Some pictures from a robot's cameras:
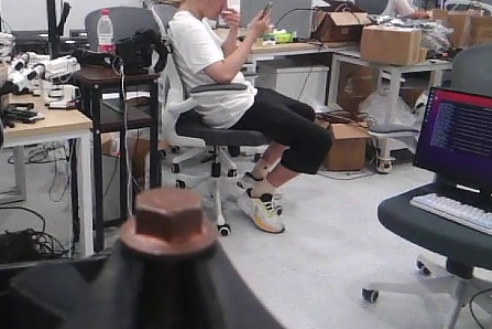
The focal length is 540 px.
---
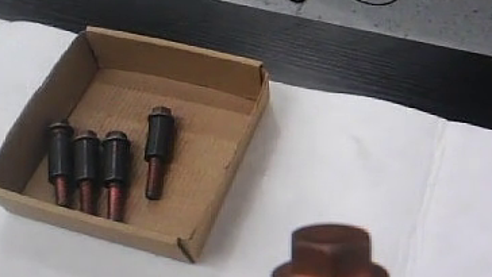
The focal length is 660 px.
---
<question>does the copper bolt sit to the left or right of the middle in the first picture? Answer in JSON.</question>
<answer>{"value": "left"}</answer>
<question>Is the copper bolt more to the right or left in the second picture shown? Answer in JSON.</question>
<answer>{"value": "right"}</answer>
